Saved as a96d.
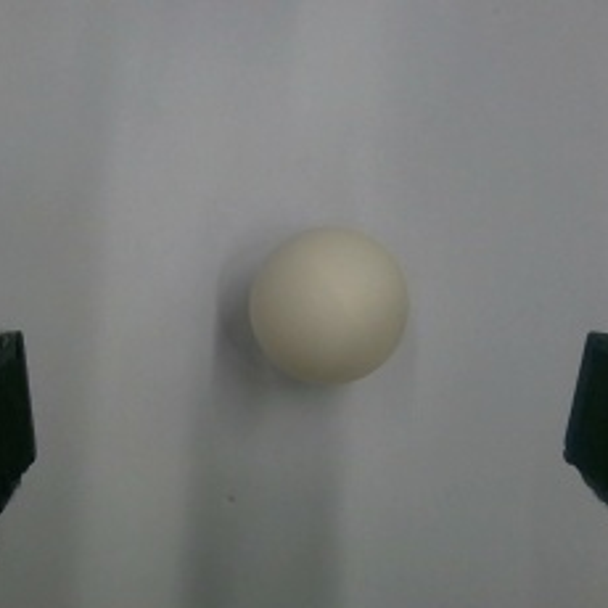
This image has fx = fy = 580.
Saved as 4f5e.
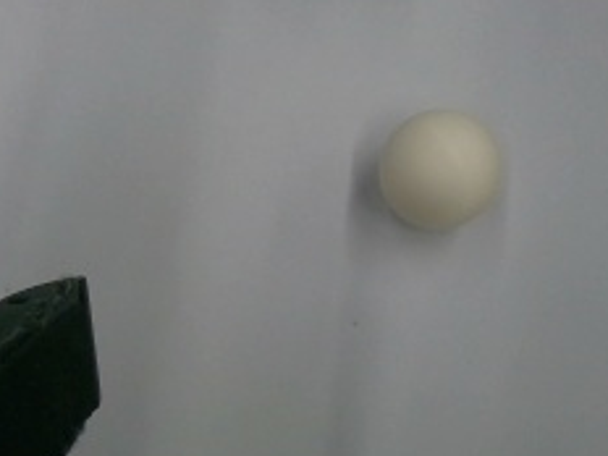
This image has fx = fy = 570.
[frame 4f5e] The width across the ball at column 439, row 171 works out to four centimetres.
